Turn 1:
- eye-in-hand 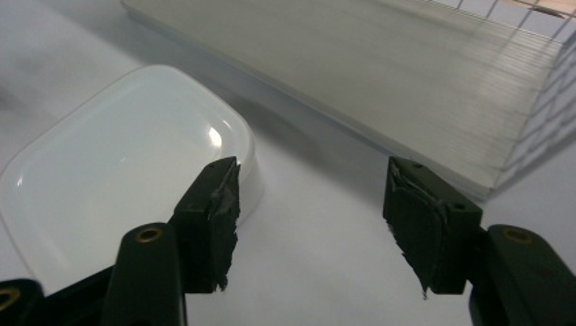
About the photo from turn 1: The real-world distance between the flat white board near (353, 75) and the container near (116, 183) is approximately 18.4 centimetres.
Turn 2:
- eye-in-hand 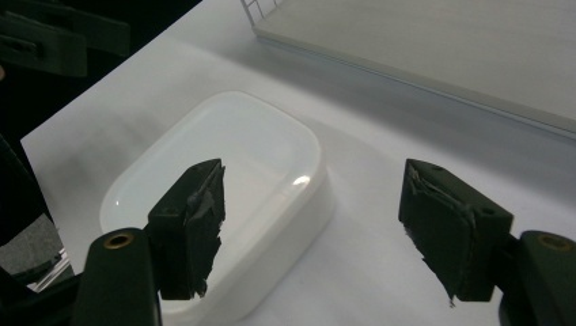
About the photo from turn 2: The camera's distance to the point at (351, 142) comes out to 23.3 centimetres.
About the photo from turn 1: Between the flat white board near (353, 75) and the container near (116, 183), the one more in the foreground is the container.
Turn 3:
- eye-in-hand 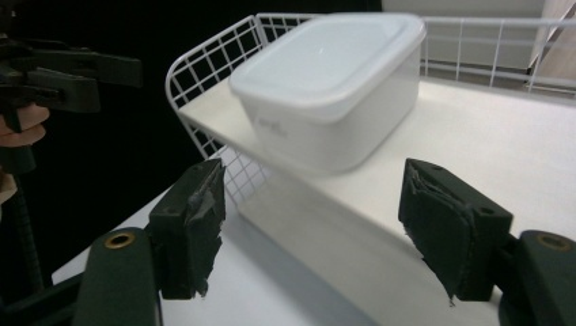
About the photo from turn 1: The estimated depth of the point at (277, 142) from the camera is 23.3 centimetres.
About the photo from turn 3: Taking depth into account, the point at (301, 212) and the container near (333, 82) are 27.6 centimetres apart.
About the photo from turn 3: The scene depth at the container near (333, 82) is 18.6 centimetres.
